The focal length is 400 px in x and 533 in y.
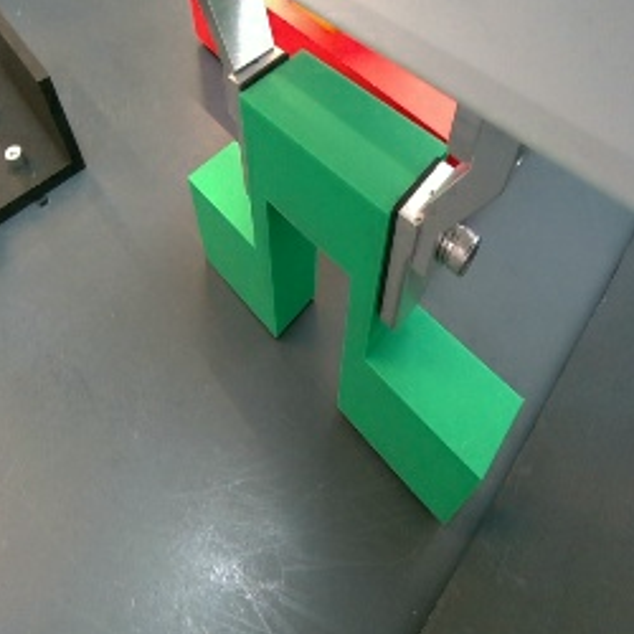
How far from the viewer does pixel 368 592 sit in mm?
162

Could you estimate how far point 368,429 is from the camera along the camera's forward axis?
0.179 meters

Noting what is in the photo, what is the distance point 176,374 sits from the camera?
0.197 m

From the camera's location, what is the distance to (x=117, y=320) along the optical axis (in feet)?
0.680

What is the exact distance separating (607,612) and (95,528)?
0.188 metres

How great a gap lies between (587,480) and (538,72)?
13.7 centimetres

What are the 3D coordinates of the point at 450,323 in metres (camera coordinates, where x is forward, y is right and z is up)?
(0.219, 0.073, -0.003)

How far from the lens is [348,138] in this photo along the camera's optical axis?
12.3 cm

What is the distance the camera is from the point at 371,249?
4.72 inches

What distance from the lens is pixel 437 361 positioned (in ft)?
0.501

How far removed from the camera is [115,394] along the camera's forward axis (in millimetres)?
190

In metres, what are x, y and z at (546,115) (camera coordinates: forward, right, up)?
(0.064, 0.037, 0.025)

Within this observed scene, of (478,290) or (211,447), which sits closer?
(211,447)

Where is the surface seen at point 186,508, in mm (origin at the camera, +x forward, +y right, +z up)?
(171, -57, -63)

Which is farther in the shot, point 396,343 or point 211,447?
point 211,447

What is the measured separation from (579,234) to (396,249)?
20.0 cm

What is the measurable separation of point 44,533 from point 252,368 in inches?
4.05

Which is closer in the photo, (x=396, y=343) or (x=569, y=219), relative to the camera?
(x=396, y=343)

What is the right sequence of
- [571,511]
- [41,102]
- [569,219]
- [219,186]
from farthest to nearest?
1. [569,219]
2. [41,102]
3. [219,186]
4. [571,511]

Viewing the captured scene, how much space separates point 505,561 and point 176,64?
0.322m

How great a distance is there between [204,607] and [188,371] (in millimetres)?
81

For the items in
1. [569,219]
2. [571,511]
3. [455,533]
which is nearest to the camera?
[571,511]

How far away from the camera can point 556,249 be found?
246mm
